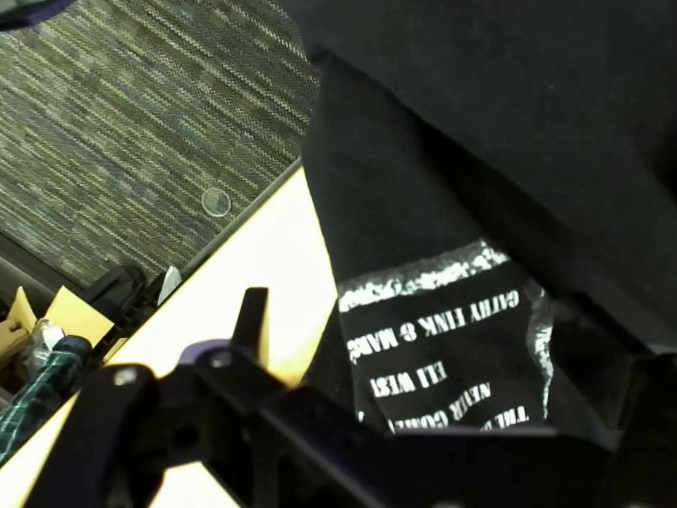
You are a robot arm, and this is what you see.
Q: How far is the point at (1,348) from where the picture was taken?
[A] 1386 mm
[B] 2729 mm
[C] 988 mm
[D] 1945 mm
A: A
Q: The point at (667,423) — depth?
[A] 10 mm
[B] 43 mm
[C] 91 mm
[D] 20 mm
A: C
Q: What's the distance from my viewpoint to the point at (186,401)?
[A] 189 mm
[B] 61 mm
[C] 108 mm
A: C
